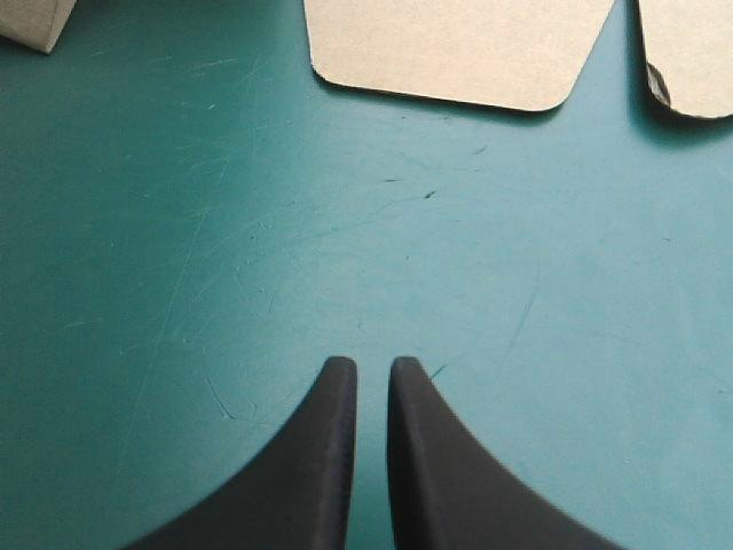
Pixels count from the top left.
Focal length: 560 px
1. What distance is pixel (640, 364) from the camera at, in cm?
22.3 cm.
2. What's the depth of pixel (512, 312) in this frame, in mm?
230 mm.
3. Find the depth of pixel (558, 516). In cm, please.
6.7 cm.
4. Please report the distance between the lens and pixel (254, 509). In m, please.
0.066 m.
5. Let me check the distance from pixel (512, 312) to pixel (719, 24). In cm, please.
19.3 cm.
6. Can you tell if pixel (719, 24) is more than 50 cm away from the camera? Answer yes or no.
No.
